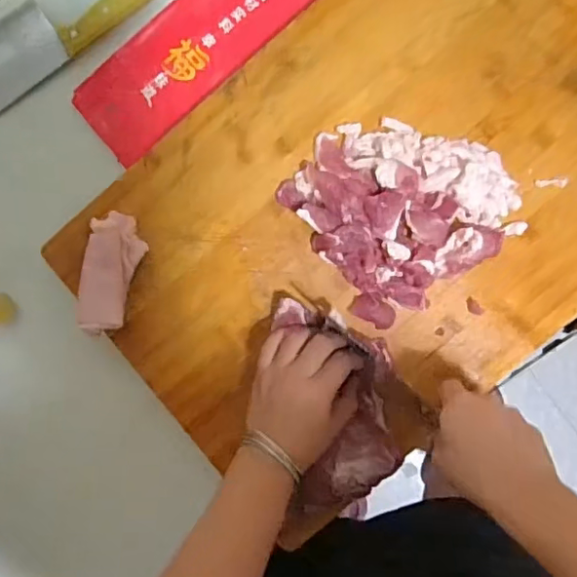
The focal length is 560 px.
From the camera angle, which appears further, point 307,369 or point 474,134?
point 474,134

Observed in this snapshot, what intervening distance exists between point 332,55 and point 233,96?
3.92 inches

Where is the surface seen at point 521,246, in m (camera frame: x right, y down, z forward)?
(0.207, -0.038, 0.518)

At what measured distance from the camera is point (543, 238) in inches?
20.42

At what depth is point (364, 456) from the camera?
487mm

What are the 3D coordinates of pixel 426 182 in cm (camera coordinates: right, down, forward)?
(11.9, -9.3, 50.0)

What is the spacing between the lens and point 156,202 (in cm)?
52.9

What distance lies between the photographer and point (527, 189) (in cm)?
51.8

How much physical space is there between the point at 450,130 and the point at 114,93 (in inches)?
12.94

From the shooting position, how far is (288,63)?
0.521 m

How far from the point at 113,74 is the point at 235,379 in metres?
0.328

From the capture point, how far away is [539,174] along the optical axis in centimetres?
51.9

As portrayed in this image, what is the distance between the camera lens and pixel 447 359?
518 mm

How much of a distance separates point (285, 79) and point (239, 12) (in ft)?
0.321

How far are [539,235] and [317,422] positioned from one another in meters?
0.261

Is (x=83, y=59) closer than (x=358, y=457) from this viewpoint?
No

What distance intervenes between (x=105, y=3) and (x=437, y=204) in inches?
14.93

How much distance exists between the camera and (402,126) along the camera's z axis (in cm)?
51.5

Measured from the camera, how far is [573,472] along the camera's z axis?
1248 millimetres

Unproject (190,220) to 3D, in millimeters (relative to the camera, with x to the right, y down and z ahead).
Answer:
(-94, -65, 531)
